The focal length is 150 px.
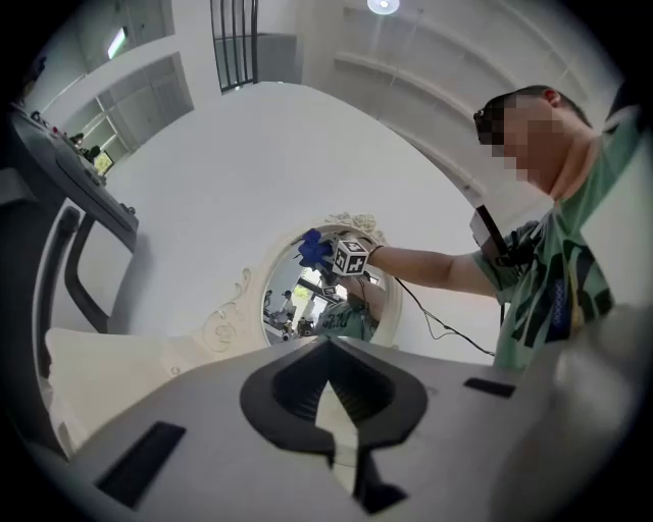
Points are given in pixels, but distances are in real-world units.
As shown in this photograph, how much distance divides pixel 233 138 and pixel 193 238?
73.0 centimetres

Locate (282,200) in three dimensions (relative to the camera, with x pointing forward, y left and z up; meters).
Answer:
(0.622, 0.190, 0.261)

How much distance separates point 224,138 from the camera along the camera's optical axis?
0.730 meters

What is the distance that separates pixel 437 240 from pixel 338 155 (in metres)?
0.739

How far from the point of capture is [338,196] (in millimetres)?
684

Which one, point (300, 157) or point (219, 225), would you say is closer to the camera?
point (219, 225)

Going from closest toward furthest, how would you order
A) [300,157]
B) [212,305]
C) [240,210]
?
[212,305], [240,210], [300,157]

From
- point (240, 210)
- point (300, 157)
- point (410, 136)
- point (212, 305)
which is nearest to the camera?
point (212, 305)

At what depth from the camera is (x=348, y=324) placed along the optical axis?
54.3 cm

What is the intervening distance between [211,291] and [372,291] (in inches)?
23.83

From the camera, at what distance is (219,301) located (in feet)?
1.502

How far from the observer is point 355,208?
67.7 cm

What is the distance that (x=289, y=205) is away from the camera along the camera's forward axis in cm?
62.0

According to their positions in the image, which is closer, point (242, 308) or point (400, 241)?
point (242, 308)

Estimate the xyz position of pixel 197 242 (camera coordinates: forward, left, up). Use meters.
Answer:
(0.509, 0.517, 0.075)

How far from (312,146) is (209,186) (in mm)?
612

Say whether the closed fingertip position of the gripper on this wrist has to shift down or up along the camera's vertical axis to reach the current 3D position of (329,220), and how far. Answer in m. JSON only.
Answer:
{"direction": "up", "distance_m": 0.218}

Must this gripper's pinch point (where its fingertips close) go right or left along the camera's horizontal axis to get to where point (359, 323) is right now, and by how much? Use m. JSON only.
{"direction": "right", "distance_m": 0.118}

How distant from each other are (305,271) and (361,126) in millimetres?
1308

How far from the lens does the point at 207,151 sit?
0.674 metres

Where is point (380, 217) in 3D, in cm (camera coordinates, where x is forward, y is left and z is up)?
(68.8, -25.3, 20.4)

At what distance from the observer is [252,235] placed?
55.1 centimetres

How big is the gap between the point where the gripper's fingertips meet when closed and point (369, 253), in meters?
0.357

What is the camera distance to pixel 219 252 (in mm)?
509

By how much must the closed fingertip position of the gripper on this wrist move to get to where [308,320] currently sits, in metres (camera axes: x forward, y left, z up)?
(0.415, 0.071, -0.161)

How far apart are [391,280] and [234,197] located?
2.490ft

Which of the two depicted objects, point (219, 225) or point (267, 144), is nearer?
point (219, 225)
